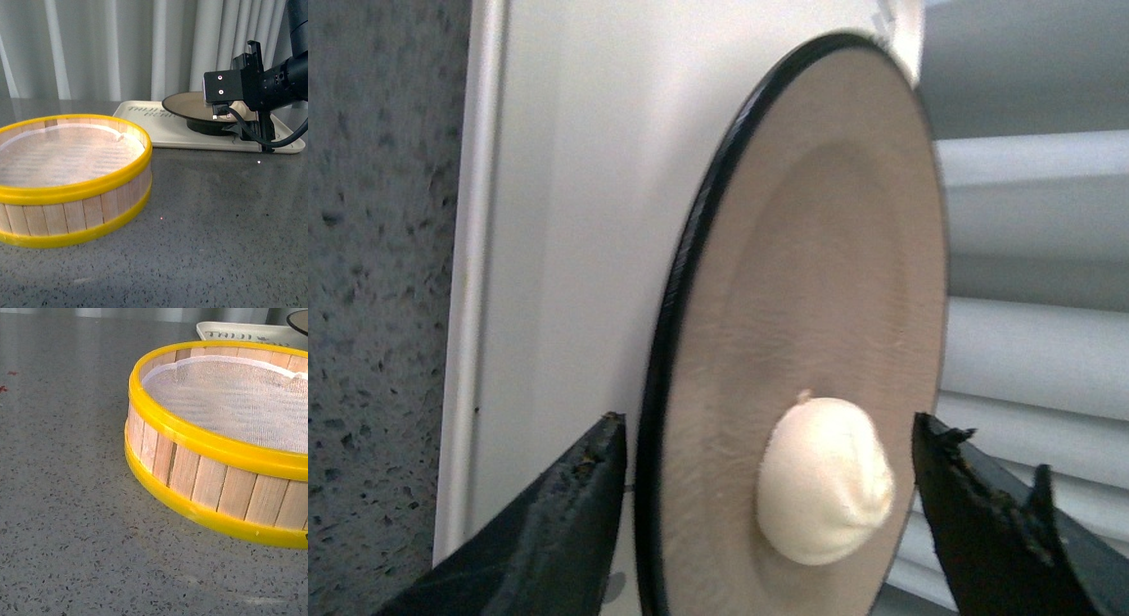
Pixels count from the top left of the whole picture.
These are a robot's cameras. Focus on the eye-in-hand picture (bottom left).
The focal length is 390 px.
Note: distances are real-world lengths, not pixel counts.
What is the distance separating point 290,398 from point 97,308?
453mm

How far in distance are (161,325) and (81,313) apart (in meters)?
0.15

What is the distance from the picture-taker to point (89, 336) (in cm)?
62.2

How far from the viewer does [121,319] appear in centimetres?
73.4

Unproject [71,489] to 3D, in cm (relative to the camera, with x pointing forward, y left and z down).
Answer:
(28.4, 6.1, 2.0)

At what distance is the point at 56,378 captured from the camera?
46.1cm

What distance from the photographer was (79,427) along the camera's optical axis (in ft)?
1.19

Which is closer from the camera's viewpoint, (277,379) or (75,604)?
(75,604)

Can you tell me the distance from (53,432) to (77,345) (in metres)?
0.27

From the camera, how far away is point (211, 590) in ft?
0.73

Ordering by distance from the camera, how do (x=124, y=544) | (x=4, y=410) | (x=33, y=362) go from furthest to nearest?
(x=33, y=362)
(x=4, y=410)
(x=124, y=544)

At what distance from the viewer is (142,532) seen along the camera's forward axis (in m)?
0.26

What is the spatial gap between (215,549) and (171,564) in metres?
0.03

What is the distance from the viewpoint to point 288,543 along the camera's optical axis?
0.26m

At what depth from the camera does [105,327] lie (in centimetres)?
68.0

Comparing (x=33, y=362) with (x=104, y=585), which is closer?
(x=104, y=585)

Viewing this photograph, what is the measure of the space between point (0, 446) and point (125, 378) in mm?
204

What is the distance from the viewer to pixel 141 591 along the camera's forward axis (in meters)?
0.22

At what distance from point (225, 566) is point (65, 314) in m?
0.64

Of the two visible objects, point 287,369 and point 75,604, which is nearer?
point 75,604

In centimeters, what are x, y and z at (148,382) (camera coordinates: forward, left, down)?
(34.0, 0.5, -6.9)

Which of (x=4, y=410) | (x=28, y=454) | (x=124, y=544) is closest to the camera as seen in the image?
(x=124, y=544)

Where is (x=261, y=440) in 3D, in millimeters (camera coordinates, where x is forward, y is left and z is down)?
(315, -83, -17)
